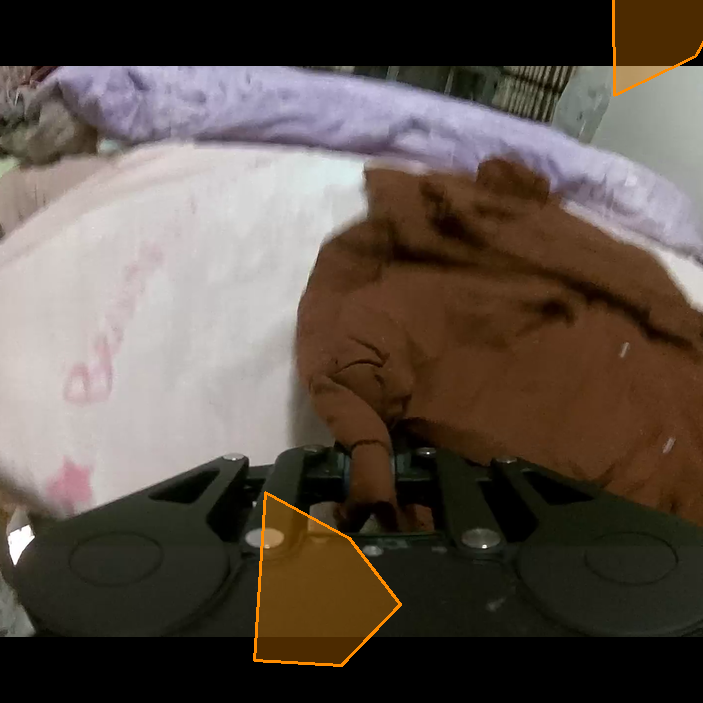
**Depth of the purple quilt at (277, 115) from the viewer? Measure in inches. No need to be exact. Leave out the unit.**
22

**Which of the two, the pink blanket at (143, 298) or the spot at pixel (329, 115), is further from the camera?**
spot at pixel (329, 115)

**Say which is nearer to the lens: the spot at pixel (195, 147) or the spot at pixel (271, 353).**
spot at pixel (271, 353)

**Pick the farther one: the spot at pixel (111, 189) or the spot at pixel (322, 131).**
spot at pixel (322, 131)

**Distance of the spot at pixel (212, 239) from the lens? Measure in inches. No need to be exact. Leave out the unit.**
13

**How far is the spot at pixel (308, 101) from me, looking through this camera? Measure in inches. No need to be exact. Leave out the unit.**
24

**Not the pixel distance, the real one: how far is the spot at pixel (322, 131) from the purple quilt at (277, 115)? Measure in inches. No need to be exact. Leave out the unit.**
4

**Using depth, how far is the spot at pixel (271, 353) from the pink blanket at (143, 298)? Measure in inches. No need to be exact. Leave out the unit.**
5

